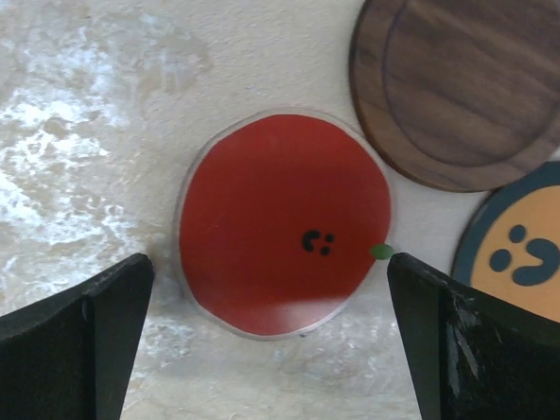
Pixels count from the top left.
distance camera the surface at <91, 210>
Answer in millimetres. Roughly 147 millimetres from the viewpoint.
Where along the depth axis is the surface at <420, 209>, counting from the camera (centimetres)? It's roughly 15.9 centimetres from the lens.
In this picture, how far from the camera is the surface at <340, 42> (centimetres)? The depth is 14.4 centimetres.
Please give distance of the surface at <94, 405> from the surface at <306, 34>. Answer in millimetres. They're about 130 millimetres apart.
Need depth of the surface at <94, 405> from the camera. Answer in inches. Maybe 3.9 inches.
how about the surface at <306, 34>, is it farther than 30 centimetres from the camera No
